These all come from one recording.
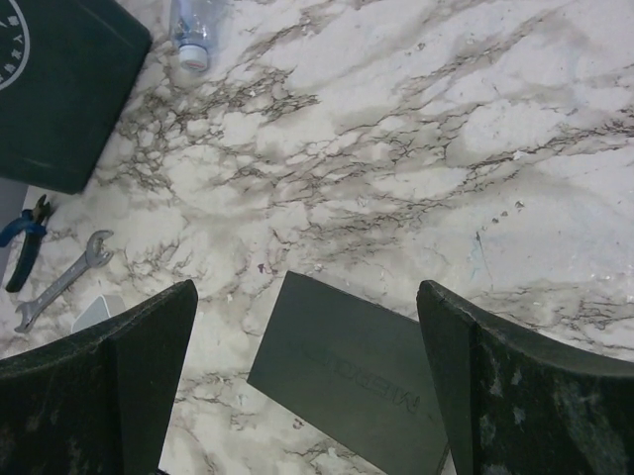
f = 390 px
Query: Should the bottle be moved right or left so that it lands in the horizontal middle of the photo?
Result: Right
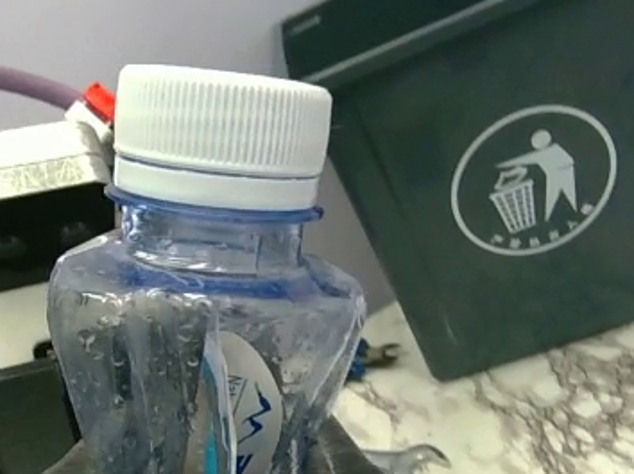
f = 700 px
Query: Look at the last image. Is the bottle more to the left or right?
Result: Left
